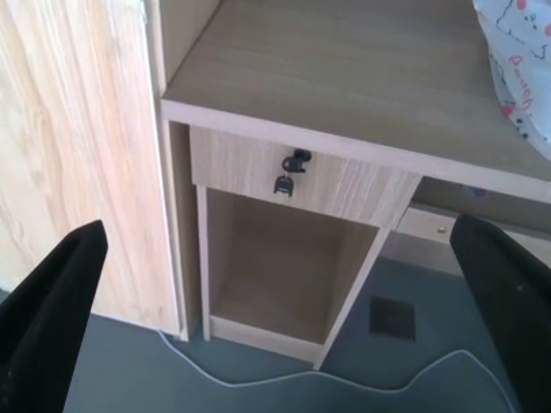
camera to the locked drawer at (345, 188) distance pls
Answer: Judging by eye, the locked drawer at (345, 188) is 21.7 inches from the camera.
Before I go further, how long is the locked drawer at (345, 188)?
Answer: The physical length of the locked drawer at (345, 188) comes to roughly 10.8 inches.
